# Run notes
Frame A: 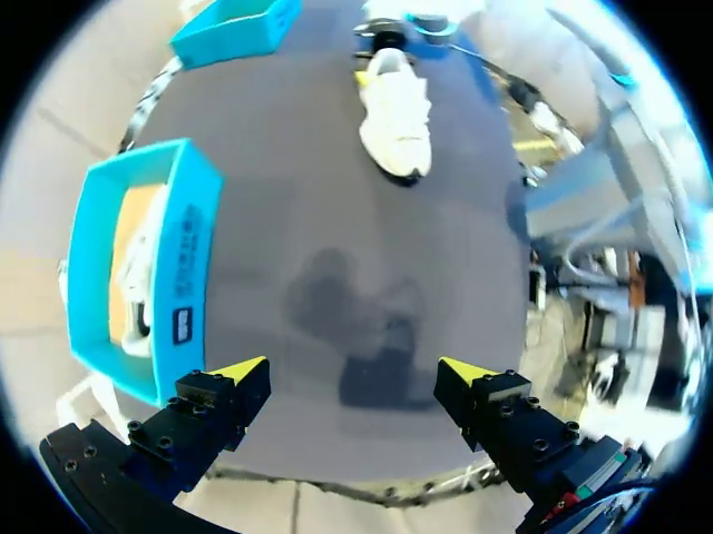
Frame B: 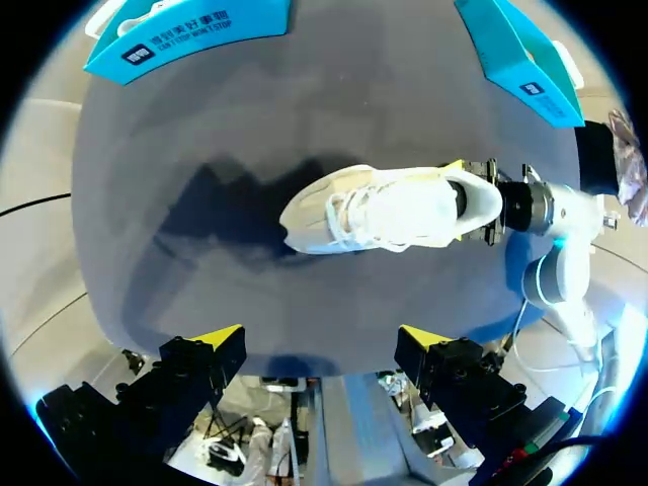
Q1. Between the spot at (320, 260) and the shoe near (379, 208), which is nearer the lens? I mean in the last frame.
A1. The shoe near (379, 208)

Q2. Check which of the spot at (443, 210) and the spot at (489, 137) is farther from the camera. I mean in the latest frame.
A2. The spot at (489, 137)

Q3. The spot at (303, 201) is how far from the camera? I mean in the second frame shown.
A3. 24.0 centimetres

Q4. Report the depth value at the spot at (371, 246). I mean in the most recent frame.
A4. 22.2 centimetres

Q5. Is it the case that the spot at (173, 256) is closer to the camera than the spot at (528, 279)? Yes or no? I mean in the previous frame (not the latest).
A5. Yes

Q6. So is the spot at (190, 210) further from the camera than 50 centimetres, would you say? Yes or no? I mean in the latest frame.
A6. No

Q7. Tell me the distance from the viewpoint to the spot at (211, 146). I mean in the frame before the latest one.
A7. 35.7 centimetres

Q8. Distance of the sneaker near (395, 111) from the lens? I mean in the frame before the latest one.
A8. 30.8 centimetres

